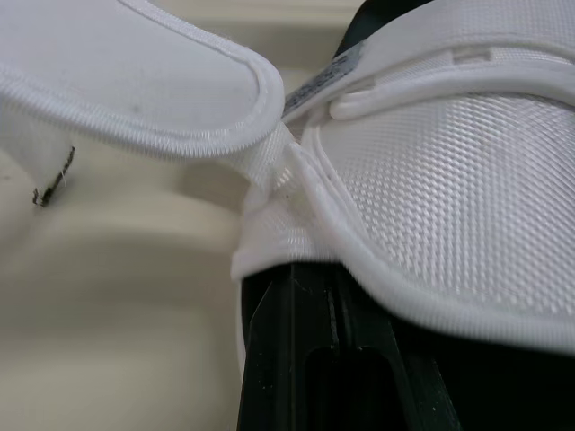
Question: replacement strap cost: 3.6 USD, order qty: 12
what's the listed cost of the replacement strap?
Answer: 3.6 USD

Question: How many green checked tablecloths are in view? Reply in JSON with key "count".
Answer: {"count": 0}

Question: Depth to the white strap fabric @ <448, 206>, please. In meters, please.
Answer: The white strap fabric @ <448, 206> sits about 0.063 metres away.

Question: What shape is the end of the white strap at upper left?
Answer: The strap end is rounded.

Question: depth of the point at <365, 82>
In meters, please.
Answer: Approximately 0.084 metres.

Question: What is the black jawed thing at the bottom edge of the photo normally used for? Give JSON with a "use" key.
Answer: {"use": "gripping and holding objects"}

